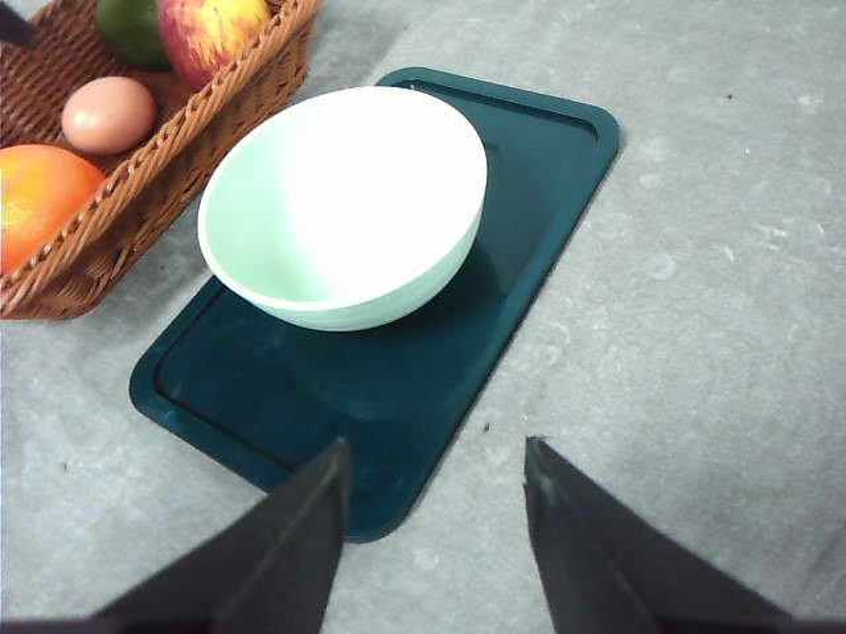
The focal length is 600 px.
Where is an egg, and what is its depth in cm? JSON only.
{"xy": [110, 115], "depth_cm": 36.9}
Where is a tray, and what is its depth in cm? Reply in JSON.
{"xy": [259, 390], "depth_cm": 29.0}
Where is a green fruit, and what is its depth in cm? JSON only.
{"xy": [127, 23], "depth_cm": 39.5}
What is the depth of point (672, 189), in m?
0.315
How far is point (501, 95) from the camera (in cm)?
36.4
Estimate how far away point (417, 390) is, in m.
0.275
